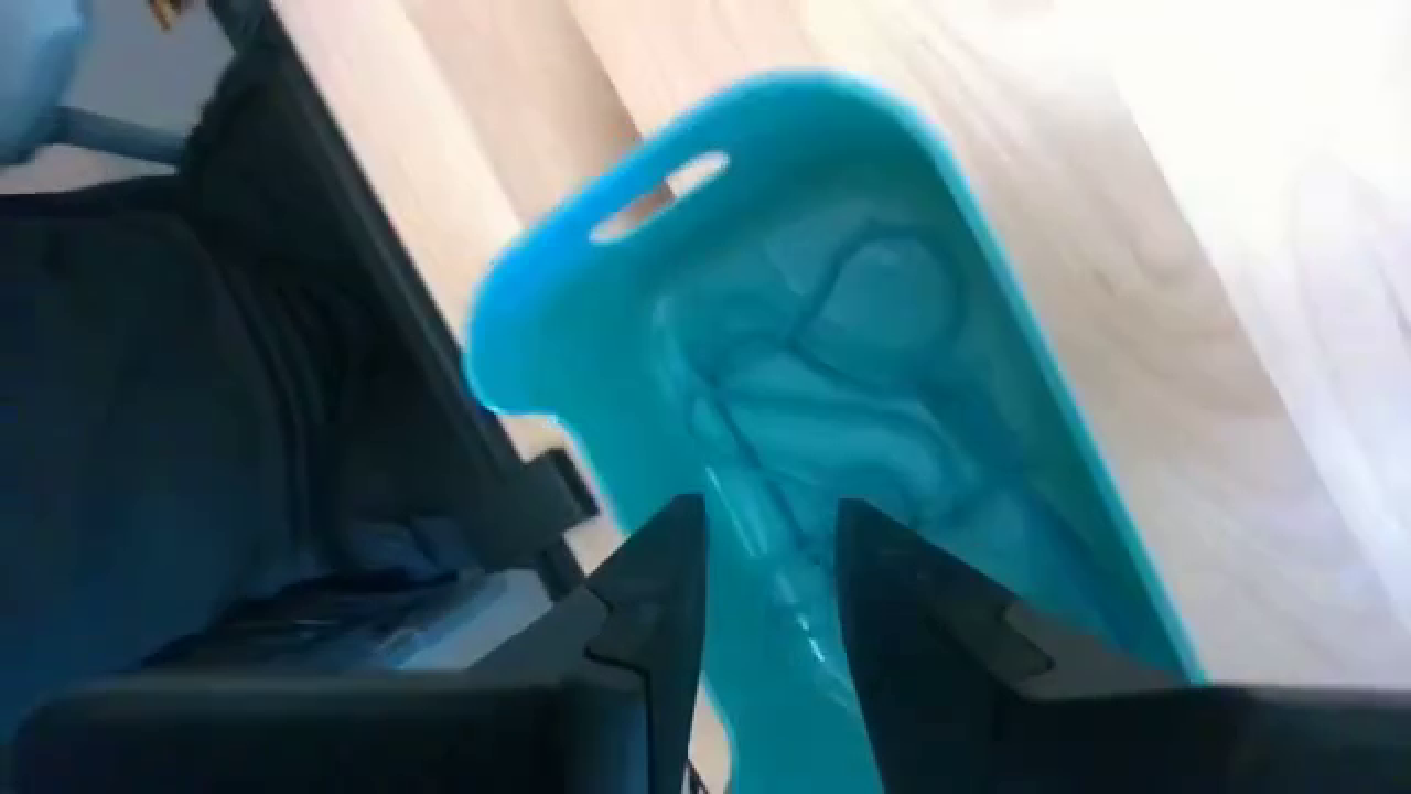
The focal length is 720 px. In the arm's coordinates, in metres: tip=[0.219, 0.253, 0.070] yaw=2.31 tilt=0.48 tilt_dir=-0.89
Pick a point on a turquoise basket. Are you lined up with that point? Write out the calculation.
Turquoise basket: at (781, 356)
Where the gripper would land: (895, 392)
Gap right in the picture ≈ -0.029 m
Gap up in the picture ≈ 0.006 m
Picture right, in the arm's axes = (cos(yaw), sin(yaw)) = (cos(2.31), sin(2.31)) = (-0.674, 0.739)
Picture up, in the arm's axes = (-sin(yaw), cos(yaw)) = (-0.739, -0.674)
Move = gap right × picture right + gap up × picture up = -0.029 × (-0.674, 0.739) + 0.006 × (-0.739, -0.674) = (0.015, -0.025) m
Goal = tip + move = (0.219, 0.253) + (0.015, -0.025) = (0.234, 0.228) m
Distance to move = √(0.015² + (-0.025)²) = 0.029 m
Lined up (within 0.02 m)? 0.029 ≥ 0.02, so no
